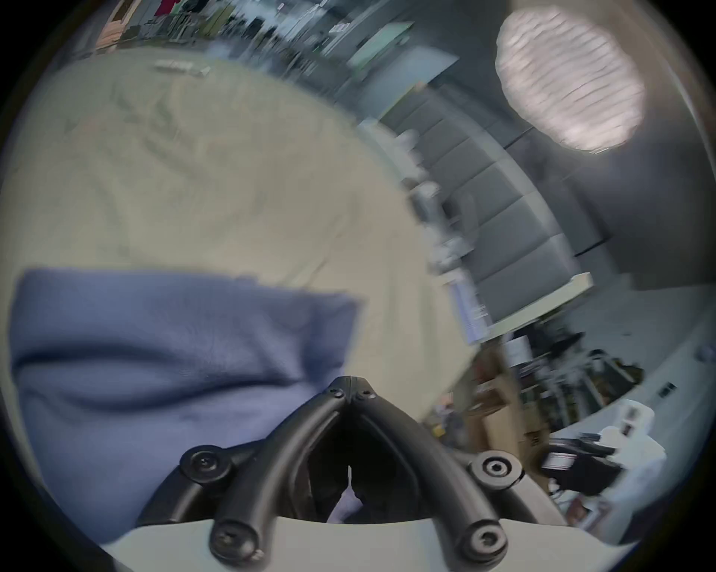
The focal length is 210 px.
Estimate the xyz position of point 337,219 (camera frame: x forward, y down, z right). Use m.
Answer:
(0.288, -0.095, -0.029)

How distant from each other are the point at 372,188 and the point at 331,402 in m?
0.478

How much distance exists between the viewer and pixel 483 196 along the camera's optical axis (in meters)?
0.607

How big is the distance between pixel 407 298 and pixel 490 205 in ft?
1.800

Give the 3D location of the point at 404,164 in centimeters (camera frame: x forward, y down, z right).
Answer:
(64.5, -42.8, 16.0)

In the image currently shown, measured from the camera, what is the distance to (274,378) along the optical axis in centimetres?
12.4

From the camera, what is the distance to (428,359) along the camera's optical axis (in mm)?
281

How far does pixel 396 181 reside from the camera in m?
0.602

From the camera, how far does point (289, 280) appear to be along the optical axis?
0.184 m

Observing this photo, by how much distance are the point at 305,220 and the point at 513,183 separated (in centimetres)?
70.9

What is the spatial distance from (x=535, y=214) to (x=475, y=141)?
36.1cm

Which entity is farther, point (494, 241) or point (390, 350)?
point (494, 241)

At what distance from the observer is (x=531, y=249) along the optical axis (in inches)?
20.25

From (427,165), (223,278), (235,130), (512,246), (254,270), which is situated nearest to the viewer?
(223,278)

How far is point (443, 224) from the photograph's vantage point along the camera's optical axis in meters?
0.620

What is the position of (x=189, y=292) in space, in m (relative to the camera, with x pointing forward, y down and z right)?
(0.108, 0.003, -0.108)

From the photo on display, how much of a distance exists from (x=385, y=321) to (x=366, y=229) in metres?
0.161

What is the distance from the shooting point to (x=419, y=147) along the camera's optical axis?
75.4 centimetres

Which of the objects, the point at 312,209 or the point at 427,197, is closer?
the point at 312,209

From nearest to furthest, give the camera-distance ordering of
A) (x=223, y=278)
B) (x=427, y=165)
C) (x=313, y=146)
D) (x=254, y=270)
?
1. (x=223, y=278)
2. (x=254, y=270)
3. (x=313, y=146)
4. (x=427, y=165)

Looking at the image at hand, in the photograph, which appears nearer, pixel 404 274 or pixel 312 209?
pixel 312 209

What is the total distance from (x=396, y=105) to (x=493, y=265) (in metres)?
0.925

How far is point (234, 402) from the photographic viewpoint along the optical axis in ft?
0.327
